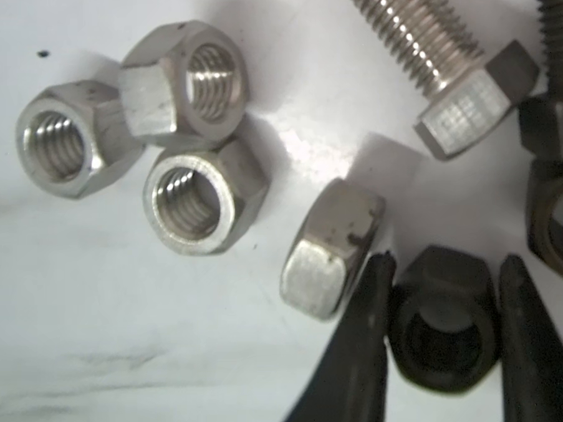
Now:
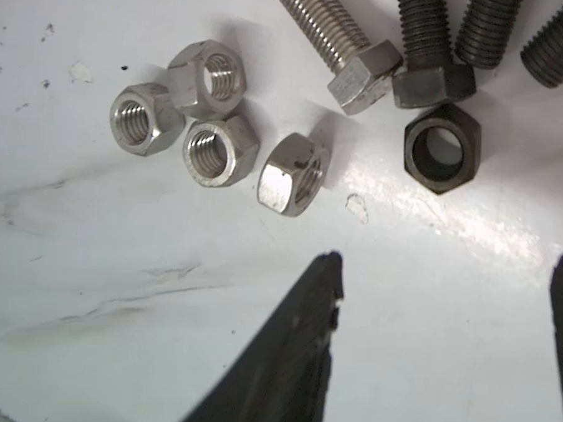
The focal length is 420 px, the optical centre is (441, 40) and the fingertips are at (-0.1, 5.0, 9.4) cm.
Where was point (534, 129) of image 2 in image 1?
out of view
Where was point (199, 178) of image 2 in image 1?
[170, 238]
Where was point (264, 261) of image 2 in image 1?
[270, 353]
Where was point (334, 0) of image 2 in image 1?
out of view
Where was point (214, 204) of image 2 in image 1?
[190, 266]
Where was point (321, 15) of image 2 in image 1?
out of view
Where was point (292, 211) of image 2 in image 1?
[341, 312]
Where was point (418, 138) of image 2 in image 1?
[561, 203]
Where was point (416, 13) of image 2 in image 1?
out of view
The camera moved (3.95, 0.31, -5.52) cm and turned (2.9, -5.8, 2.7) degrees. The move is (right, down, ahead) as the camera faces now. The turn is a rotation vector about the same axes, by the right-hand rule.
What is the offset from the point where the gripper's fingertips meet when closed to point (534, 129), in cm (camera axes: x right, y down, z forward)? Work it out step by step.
Match in image 1: out of view, so can't triangulate
Depth ≈ 13.6 cm
Right of the camera ≈ 3.0 cm
Down from the camera ≈ 2.7 cm
Offset = (right, down, depth) − fingertips = (3.0, 2.7, 13.6) − (-0.1, 5.0, 9.4) = (3.1, -2.3, 4.2) cm
Between the fingers? no
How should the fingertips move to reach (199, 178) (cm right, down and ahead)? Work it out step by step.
Match in image 1: (170, 238)
Lens distortion: small
Without the rotation = (170, 238) rotated by (-2.9, 5.8, -2.7) degrees = (230, 264)
Parallax in y = 264 − 178 = 86 px
Pixels from centre = 264 − 40 = 224 px
Depth = (focal length × move down − pixels from centre × move ahead) / parallax = (420 × 0.31 − 224 × (-5.52)) / 86 = (130.2 − (-1236.48)) / 86 = 1366.68 / 86 = 15.9 cm
Right of the camera ≈ -9.2 cm
Down from the camera ≈ 4.9 cm
Offset = (right, down, depth) − fingertips = (-9.2, 4.9, 15.9) − (-0.1, 5.0, 9.4) = (-9.1, -0.1, 6.5) cm
Between the fingers? no
